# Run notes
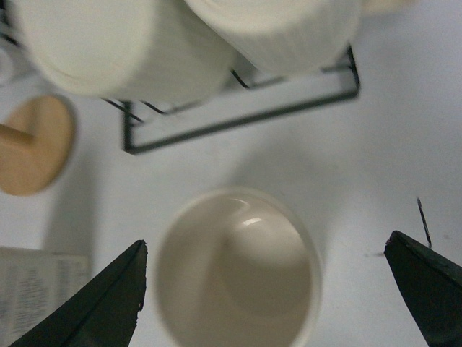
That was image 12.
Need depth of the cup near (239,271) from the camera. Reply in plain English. Roughly 23.0 cm from the viewpoint.
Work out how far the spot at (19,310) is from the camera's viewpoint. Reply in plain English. Roughly 21.9 cm from the viewpoint.
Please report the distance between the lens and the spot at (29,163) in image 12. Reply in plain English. Depth: 33.7 cm.
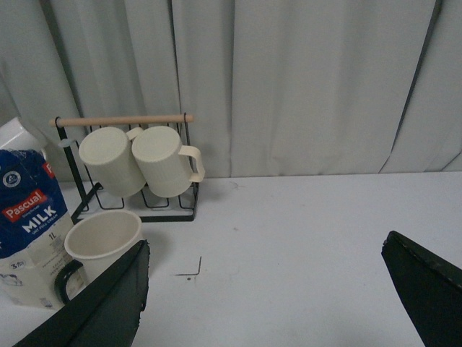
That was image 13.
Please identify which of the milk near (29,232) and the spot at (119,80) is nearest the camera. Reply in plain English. The milk near (29,232) is closer to the camera.
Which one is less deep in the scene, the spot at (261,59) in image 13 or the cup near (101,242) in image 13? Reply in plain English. It looks like the cup near (101,242) in image 13 is nearer.
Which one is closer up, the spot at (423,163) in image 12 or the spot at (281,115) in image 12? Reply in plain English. The spot at (423,163) in image 12.
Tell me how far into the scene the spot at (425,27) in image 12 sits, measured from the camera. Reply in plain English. Estimated at 22.7 cm.
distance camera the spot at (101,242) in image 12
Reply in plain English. Somewhere near 28.7 cm.
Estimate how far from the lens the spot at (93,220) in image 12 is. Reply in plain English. Its depth is about 29.8 cm.
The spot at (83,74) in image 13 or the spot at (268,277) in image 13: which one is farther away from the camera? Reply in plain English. The spot at (83,74) in image 13 is further.
